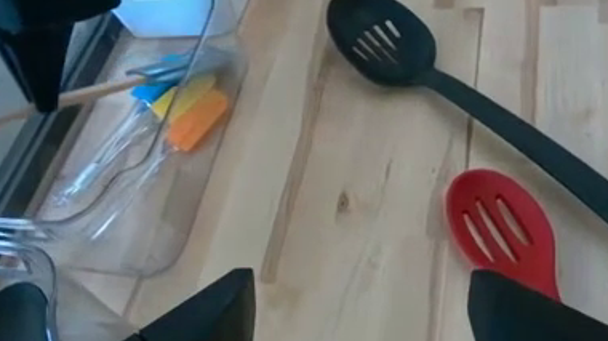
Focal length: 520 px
> Were the wrist camera rolled upside down about its lens axis, would the black slotted spoon at pixel (x=384, y=40) show up to the right or left of the red spoon at pixel (x=498, y=221)?
Options: right | left
right
> If the image were rotated 90 degrees clockwise, would the red spoon at pixel (x=498, y=221) be above or below the black slotted spoon at pixel (x=384, y=40)?
Options: below | above
below
